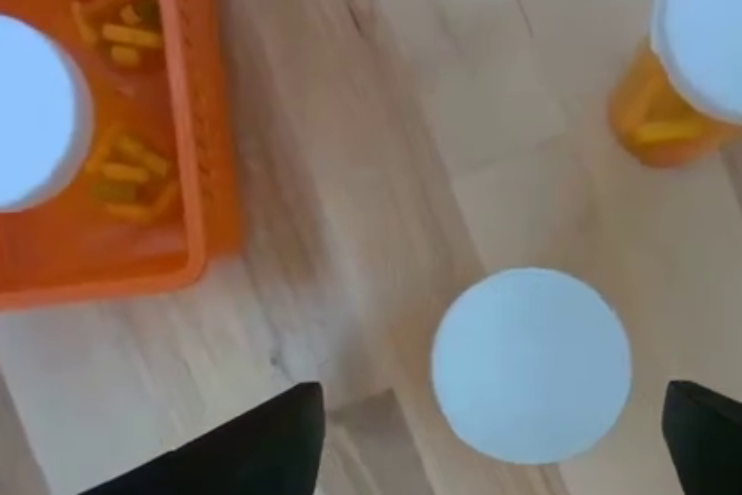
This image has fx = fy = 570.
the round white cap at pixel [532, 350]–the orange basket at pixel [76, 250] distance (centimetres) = 16.7
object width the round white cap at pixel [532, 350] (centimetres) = 4.4
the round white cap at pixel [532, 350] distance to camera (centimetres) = 12.7
